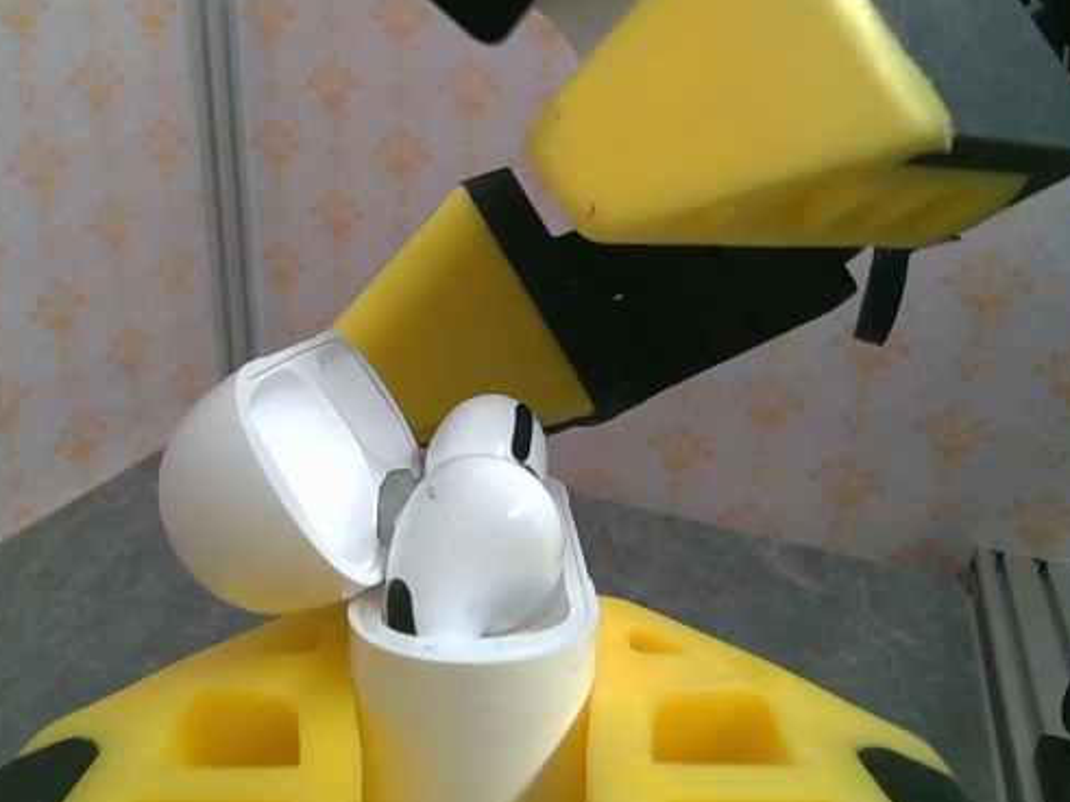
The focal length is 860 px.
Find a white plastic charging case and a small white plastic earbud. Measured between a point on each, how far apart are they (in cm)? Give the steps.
White plastic charging case: at (277, 465), depth ~ 6.7 cm
Small white plastic earbud: at (476, 563), depth ~ 6.7 cm
Difference in the image plane ~ 1.7 cm
Depth difference = 6.7 - 6.7 = 0.0 cm
Distance = sqrt(difference in the image plane**2 + depth difference**2) = sqrt(1.7**2 + 0.0**2) = 1.7 cm
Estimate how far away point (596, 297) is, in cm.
19.5
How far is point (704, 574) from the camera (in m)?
0.66
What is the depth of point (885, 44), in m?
0.08
